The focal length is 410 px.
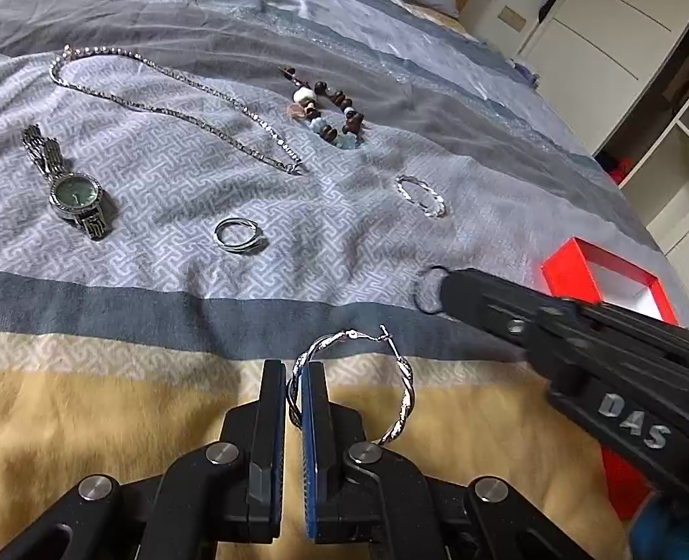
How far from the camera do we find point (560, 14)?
5.123 feet

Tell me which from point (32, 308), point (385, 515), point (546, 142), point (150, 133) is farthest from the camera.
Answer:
point (546, 142)

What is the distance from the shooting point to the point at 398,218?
0.775 feet

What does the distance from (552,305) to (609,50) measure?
76.83 inches

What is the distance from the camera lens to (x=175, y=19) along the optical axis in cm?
28.0

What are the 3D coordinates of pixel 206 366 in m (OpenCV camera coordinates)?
(-0.046, 0.029, 0.129)

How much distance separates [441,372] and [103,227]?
0.156m

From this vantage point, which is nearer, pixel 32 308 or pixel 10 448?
pixel 10 448

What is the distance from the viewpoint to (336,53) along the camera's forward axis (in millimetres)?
407

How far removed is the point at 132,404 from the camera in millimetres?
107

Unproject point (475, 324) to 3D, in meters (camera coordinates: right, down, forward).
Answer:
(0.050, 0.017, 0.147)

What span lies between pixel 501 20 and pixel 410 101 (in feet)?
6.152

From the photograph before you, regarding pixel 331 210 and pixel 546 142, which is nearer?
pixel 331 210

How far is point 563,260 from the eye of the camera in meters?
0.275

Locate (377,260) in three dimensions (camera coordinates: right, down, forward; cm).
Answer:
(1.7, -1.0, 20.1)

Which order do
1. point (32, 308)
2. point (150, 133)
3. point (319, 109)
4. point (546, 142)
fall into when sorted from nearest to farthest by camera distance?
point (32, 308) < point (150, 133) < point (319, 109) < point (546, 142)

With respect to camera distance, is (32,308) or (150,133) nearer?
(32,308)

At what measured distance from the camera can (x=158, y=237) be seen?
15.0 cm

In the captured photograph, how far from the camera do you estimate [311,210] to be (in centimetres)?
20.0

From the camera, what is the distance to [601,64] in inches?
54.35

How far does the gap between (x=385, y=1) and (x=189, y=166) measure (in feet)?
3.323

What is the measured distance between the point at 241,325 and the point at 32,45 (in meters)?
0.248

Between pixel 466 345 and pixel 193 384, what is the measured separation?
13.2 cm
